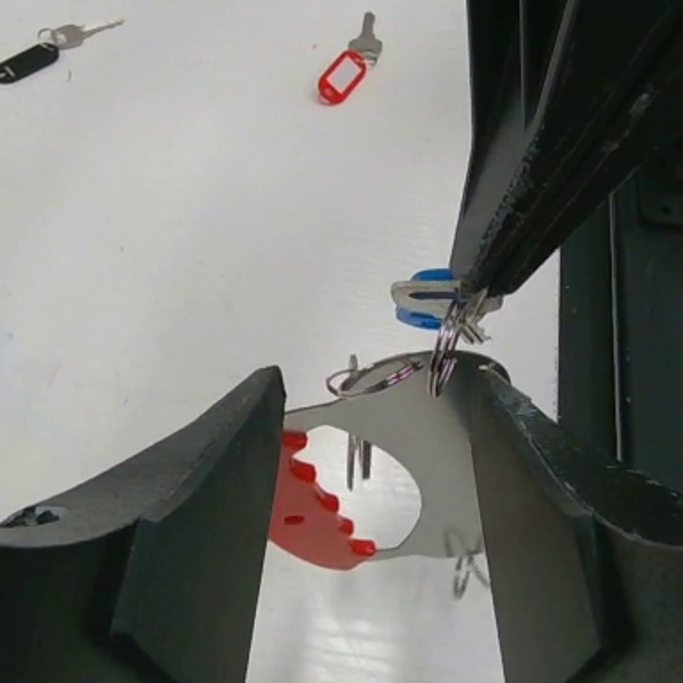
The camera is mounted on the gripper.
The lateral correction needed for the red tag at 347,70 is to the left.
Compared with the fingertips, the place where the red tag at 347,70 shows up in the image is higher.
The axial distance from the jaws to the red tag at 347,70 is 355 mm.
